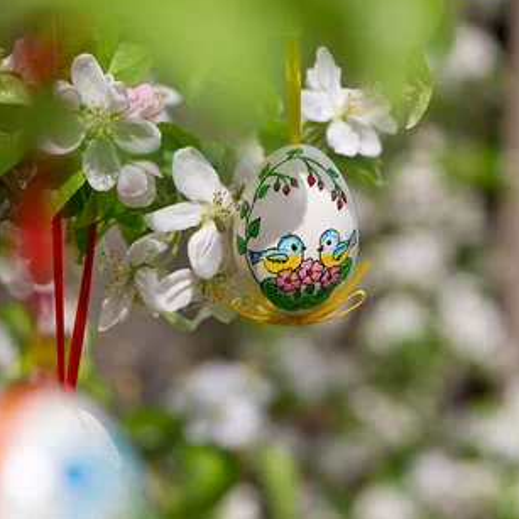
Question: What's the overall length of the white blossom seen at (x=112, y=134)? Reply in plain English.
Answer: Around 49 millimeters long.

